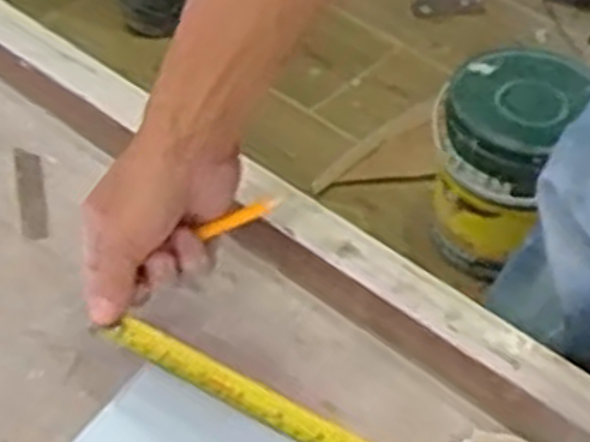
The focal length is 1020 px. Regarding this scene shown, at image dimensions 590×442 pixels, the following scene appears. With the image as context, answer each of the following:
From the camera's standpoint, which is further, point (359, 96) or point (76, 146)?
point (359, 96)

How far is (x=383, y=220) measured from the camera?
1.253 meters

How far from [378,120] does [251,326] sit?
0.697 meters

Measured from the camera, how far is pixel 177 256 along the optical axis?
58.4 centimetres

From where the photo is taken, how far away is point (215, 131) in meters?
0.530

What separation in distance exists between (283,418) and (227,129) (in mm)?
156

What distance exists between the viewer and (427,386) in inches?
24.41

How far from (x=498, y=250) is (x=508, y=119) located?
16.5cm

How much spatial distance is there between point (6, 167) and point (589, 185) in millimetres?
403

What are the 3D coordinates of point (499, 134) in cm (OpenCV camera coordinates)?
(20.5, -8.7, 101.5)

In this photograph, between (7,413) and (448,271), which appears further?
(448,271)

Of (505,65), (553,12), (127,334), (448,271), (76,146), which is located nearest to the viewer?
(127,334)

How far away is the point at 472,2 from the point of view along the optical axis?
4.930ft

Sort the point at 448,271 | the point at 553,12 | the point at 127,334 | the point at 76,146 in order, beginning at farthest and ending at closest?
the point at 553,12 → the point at 448,271 → the point at 76,146 → the point at 127,334

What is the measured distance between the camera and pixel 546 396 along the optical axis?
0.580 meters

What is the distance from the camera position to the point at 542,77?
108.7 cm

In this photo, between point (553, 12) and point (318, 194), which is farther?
point (553, 12)

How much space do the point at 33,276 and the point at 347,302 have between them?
0.688 feet

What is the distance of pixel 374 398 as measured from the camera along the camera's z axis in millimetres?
613

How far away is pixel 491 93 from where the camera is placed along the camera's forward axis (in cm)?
105.9

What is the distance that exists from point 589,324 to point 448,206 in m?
0.493

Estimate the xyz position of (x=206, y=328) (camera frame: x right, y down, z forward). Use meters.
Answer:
(-0.055, 0.068, 0.647)

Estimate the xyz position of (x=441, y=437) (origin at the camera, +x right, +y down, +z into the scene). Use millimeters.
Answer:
(86, 127, 594)
